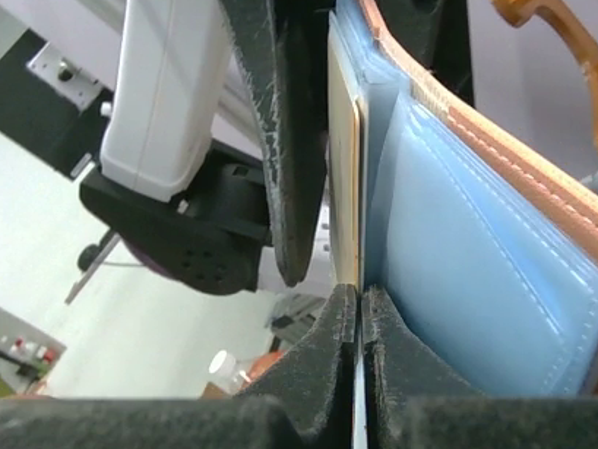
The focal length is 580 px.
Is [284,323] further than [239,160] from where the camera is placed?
Yes

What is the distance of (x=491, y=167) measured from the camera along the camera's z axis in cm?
9.7

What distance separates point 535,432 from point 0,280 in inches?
109.78

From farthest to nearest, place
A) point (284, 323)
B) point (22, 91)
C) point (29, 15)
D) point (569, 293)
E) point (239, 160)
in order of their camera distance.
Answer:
1. point (284, 323)
2. point (22, 91)
3. point (29, 15)
4. point (239, 160)
5. point (569, 293)

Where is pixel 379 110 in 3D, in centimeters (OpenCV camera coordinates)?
(1.7, -2.4, 11.9)

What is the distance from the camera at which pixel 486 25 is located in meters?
0.573

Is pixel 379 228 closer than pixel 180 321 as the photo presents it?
Yes

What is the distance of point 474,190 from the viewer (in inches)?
3.73

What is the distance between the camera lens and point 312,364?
0.090m

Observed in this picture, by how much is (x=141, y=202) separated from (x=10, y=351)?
242.6cm

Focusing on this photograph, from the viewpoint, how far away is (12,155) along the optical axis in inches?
105.20

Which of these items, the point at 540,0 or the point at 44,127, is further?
the point at 44,127

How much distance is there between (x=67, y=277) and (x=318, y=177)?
2.648 metres

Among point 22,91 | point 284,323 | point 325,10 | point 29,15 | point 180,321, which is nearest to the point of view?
point 325,10

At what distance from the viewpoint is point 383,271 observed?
13.3 centimetres

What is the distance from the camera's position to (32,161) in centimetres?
270.2

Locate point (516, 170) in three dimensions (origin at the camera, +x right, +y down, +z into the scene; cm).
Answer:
(3.6, -0.9, 9.2)

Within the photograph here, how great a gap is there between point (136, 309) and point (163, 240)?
2.412 m

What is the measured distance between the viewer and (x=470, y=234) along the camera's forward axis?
0.317ft

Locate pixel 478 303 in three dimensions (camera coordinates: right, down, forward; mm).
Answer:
(31, 14, 96)

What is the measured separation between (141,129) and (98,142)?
2.780 ft

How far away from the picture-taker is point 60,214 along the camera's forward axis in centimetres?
268.2

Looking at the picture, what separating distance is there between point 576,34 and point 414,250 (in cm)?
44.3
